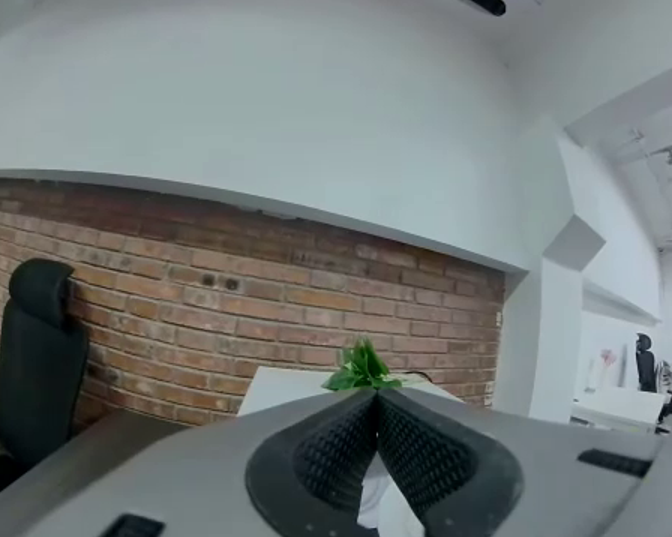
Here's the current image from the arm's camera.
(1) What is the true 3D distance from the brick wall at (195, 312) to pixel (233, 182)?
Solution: 36.6 cm.
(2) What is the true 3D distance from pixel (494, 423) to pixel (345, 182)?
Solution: 61.2 cm.
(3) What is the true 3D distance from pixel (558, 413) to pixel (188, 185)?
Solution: 155.0 cm.
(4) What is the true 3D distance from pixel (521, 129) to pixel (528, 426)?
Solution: 135.5 cm.
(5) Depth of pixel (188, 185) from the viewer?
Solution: 53.0 cm.
